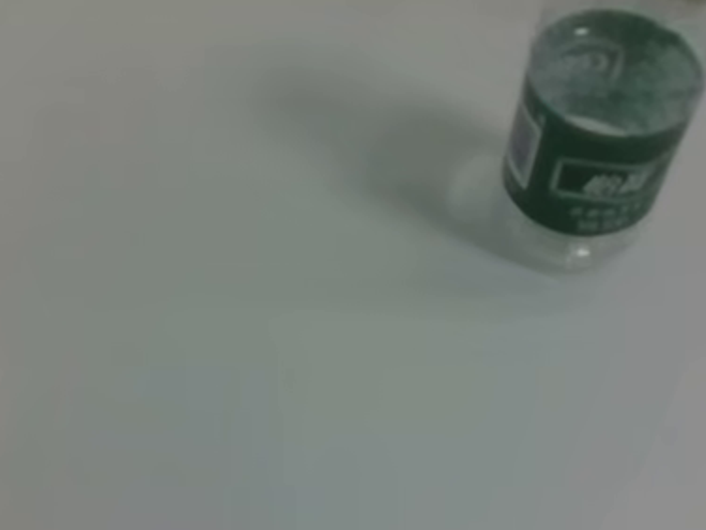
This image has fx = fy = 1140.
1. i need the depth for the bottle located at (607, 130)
341mm
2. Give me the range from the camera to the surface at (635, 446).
359mm
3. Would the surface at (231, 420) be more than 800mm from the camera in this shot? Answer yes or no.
no
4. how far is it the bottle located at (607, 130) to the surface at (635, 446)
99mm
